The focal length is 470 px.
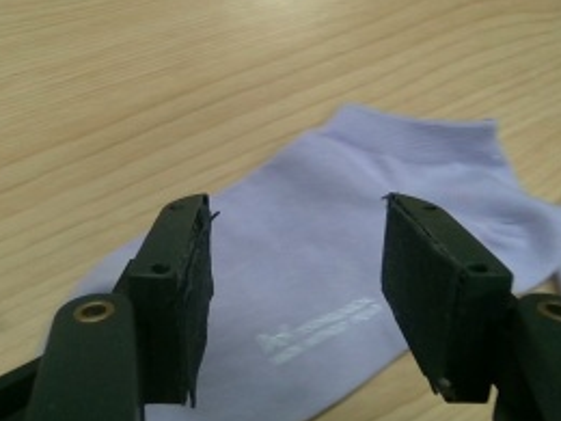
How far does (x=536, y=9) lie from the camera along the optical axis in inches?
9.50

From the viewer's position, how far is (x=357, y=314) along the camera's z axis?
0.521 feet

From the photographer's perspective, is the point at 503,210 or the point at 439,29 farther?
the point at 439,29

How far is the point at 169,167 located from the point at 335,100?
0.253ft

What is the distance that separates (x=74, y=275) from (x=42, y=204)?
0.032 meters

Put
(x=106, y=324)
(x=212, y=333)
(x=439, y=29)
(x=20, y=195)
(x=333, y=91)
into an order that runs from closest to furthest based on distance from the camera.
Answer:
(x=106, y=324) → (x=212, y=333) → (x=20, y=195) → (x=333, y=91) → (x=439, y=29)

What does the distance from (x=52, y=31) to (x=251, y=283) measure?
0.151 m

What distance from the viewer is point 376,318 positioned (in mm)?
159

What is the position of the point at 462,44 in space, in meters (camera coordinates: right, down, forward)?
(0.086, -0.079, 0.225)

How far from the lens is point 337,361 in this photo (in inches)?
5.96

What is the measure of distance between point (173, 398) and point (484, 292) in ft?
0.170

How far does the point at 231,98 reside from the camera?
0.199 m

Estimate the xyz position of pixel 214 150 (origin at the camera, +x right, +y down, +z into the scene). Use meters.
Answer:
(-0.027, -0.024, 0.186)

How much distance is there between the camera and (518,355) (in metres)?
0.067

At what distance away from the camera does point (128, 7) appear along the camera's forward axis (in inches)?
8.63

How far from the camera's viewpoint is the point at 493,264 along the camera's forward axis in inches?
2.94

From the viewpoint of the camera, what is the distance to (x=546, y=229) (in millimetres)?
172

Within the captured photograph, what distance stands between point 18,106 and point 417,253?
0.175 meters

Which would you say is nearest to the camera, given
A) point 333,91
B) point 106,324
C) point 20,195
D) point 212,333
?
point 106,324

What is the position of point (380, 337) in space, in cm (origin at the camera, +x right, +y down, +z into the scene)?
(3.3, 4.2, 15.6)

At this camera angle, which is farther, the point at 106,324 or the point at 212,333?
the point at 212,333

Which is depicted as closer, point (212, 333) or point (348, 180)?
point (212, 333)
